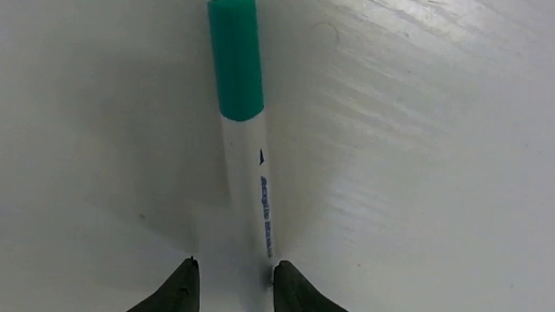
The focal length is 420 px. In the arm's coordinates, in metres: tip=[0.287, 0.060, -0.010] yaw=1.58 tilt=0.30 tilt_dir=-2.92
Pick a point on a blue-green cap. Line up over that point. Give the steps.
Blue-green cap: at (232, 14)
Spot straight below the gripper: (236, 260)
Offset right in the picture ≈ 0.001 m
Offset up in the picture ≈ 0.083 m
Picture right, in the arm's axes = (cos(yaw), sin(yaw)) = (cos(1.58), sin(1.58)) = (-0.009, 1.000)
Picture up, in the arm's axes = (-sin(yaw), cos(yaw)) = (-1.000, -0.009)
Move = offset right · picture right + offset up · picture up = 0.001 · (-0.009, 1.000) + 0.083 · (-1.000, -0.009) = (-0.083, 0.000) m
Goal = tip + move = (0.287, 0.060) + (-0.083, 0.000) = (0.204, 0.060) m
Distance to move = √((-0.083)² + 0.000²) = 0.083 m
Lined up to begin with (within 0.02 m)? 0.083 ≥ 0.02, so no
